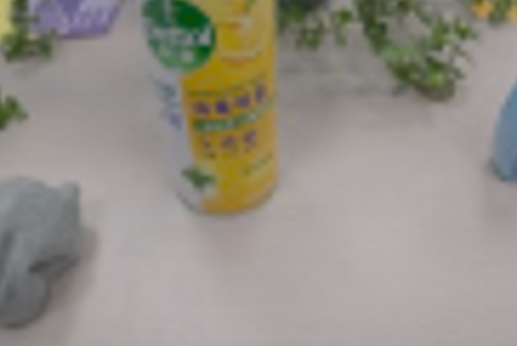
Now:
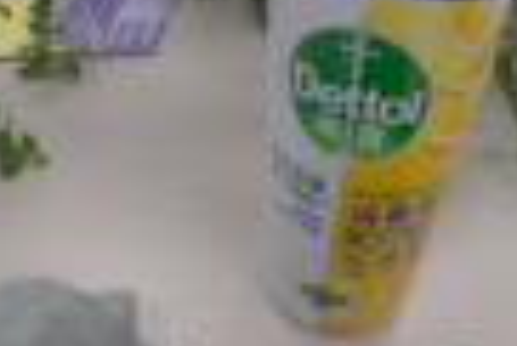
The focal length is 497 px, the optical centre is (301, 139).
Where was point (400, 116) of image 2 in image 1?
[200, 41]
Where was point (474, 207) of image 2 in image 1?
[341, 127]
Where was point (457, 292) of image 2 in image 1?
[316, 186]
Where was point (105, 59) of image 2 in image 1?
[70, 40]
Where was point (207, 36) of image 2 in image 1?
hidden
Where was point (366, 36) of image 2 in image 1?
out of view
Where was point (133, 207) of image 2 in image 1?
[87, 140]
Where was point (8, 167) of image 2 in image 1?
out of view
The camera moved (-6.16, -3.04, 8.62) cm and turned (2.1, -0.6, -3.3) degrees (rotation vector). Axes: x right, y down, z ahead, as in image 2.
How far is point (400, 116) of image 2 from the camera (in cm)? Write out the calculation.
In image 1: (200, 41)
Lens distortion: small
Without the rotation = (200, 41) rotated by (-2.1, 0.6, 3.3) degrees = (211, 55)
Shift in x = 211 - 400 = -189 px
Pixels from centre = 211 - 301 = -90 px
Depth = (focal length * move right - pixels from centre * move ahead) / shift = (497 * (-6.16) - (-90) * 8.62) / (-189) = (-3061.52 - (-775.8)) / (-189) = -2285.72 / (-189) = 12.1 cm
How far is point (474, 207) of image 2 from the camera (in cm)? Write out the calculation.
In image 1: (341, 127)
Lens distortion: too large to triangulate
Depth ≈ 25.4 cm
